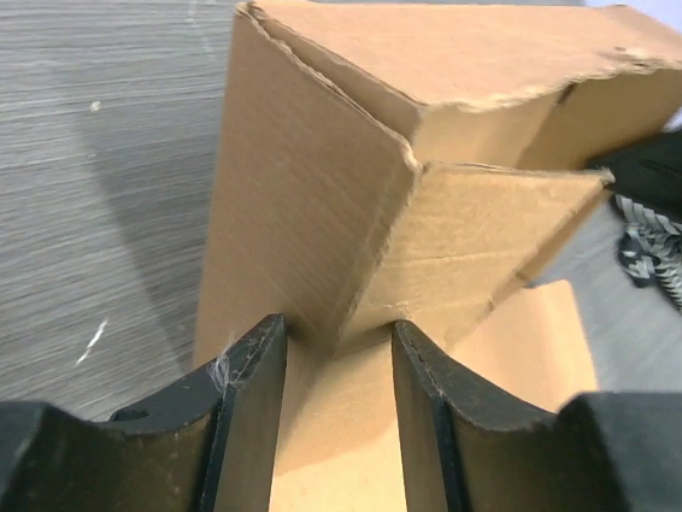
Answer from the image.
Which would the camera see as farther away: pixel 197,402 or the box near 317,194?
The box near 317,194, I'd say.
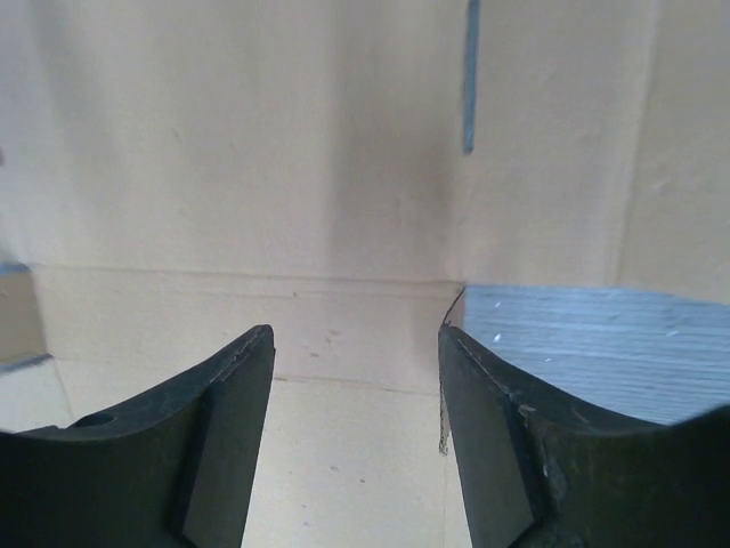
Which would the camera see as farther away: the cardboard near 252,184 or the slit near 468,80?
The cardboard, I'd say.
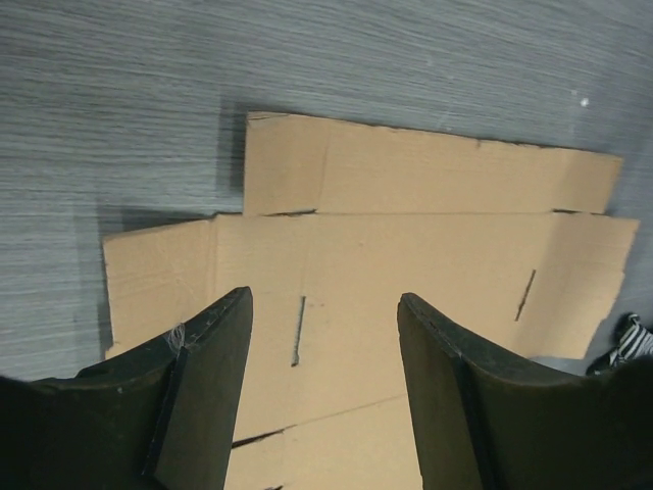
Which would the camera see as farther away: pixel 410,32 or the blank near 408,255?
The blank near 408,255, I'd say.
